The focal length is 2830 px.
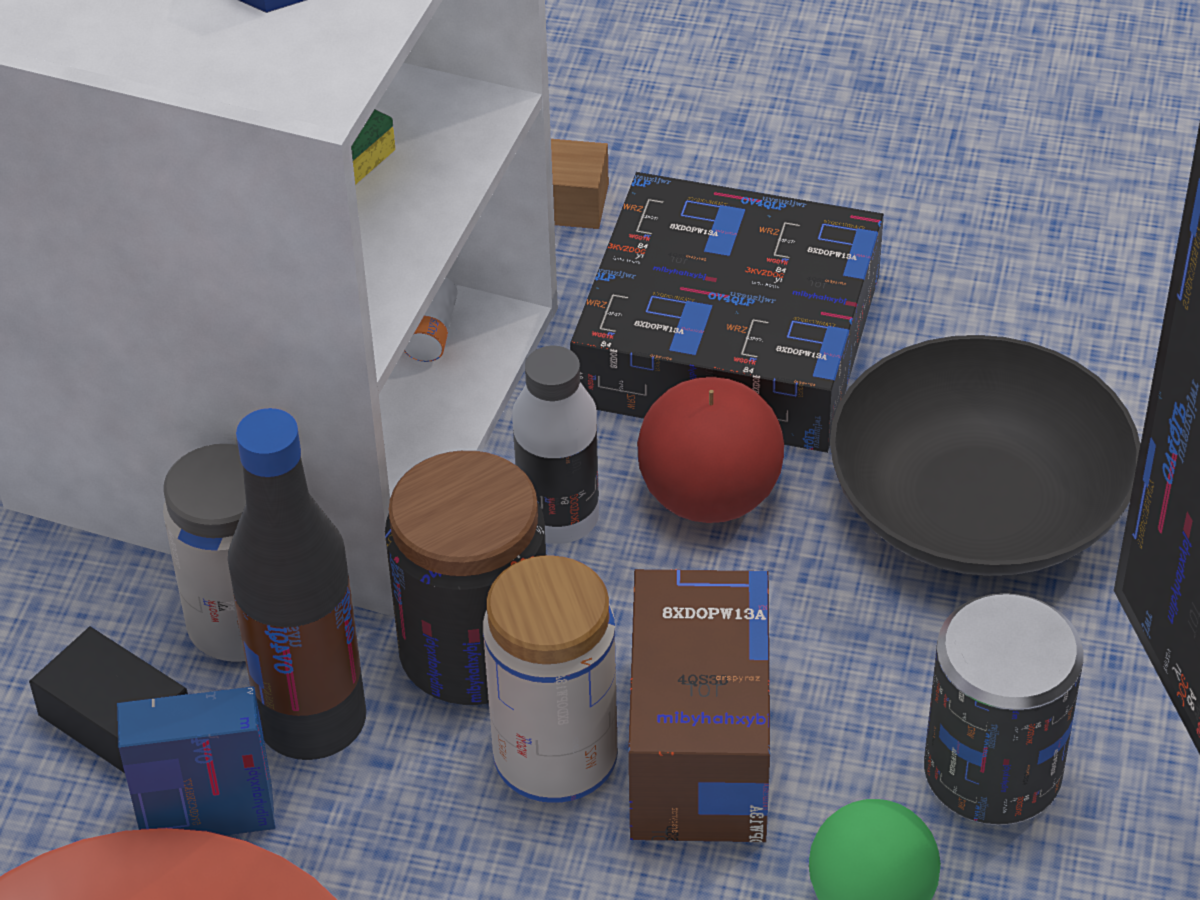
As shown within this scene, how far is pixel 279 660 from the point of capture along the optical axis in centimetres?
146.6

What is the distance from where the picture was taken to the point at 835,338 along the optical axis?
1.658m

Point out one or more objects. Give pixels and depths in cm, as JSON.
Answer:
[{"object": "bottle", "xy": [558, 443], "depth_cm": 156.5}, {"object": "box", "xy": [730, 300], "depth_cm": 168.1}]

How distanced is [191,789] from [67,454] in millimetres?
234

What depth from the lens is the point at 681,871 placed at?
1477mm

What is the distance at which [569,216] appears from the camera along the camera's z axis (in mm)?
1798

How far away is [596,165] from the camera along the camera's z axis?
1791 mm

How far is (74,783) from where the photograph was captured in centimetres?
152.2

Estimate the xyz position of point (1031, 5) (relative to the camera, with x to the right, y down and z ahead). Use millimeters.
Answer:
(296, -305, 1945)

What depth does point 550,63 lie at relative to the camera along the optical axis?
1913 mm

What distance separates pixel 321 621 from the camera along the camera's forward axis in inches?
57.06

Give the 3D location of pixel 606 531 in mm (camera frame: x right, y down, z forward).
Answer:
(4, 47, 1634)

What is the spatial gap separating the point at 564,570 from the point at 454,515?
75 millimetres

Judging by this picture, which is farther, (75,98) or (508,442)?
(508,442)

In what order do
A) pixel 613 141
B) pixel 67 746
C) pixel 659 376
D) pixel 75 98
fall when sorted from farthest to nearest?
pixel 613 141, pixel 659 376, pixel 67 746, pixel 75 98

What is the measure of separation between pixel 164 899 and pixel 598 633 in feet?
0.876

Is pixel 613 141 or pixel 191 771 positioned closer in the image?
pixel 191 771

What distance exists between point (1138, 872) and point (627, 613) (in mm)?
318
